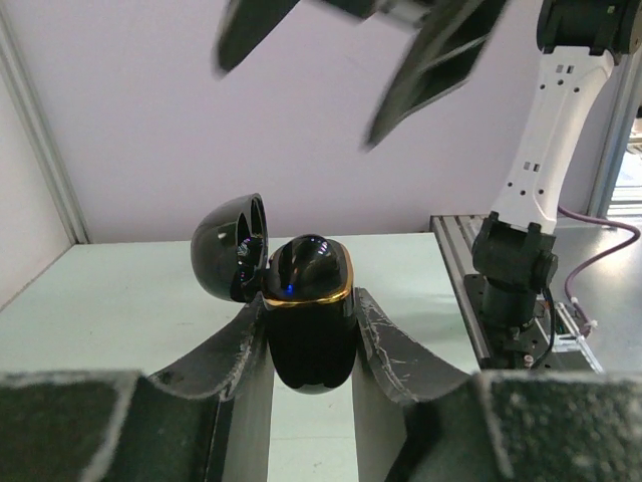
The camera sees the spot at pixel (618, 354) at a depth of 504 mm.
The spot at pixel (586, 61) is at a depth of 427 mm.
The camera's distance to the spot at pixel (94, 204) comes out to 871 mm.
